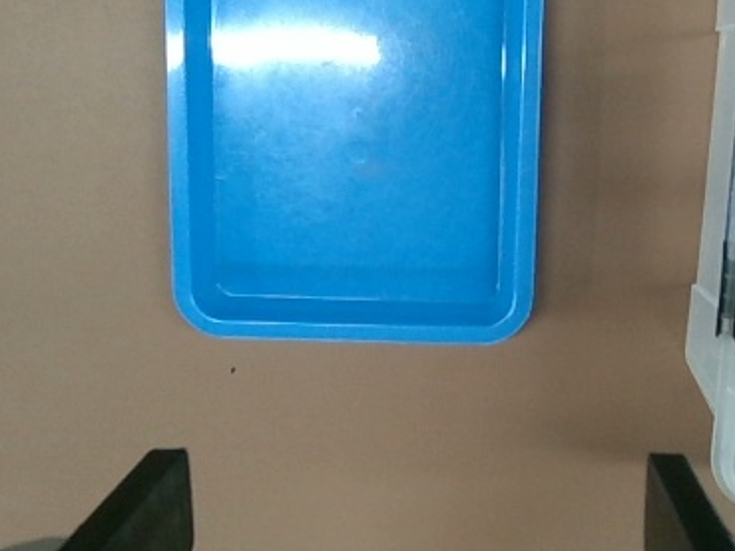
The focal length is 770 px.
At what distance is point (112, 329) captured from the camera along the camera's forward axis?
0.635 meters

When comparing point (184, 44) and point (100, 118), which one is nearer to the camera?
point (184, 44)

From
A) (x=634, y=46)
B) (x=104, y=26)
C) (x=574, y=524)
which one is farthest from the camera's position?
(x=574, y=524)

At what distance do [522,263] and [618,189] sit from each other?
94 mm

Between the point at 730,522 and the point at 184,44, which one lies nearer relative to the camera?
the point at 184,44

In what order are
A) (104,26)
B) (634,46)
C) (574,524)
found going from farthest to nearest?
(574,524) → (104,26) → (634,46)

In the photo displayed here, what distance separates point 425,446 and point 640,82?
328mm

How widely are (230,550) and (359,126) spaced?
362 mm

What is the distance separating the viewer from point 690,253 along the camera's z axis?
0.564 metres

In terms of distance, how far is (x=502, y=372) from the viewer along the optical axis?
0.604 metres

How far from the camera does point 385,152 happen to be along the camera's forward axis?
0.576m

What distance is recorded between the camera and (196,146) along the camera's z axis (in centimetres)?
57.5

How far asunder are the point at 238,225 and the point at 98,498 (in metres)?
0.256

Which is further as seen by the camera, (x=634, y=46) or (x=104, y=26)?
(x=104, y=26)

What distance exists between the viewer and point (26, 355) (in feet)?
2.130

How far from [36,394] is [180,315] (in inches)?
5.31

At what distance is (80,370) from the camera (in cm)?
64.7

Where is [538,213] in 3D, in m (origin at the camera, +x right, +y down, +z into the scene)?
(0.130, -0.047, 0.572)

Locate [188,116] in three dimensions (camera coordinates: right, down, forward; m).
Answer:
(-0.127, -0.115, 0.562)

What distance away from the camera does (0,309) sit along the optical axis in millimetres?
643

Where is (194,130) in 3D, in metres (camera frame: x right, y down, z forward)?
(-0.124, -0.106, 0.571)

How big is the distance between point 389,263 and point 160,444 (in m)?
0.237

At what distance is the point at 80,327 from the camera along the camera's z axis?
0.638m
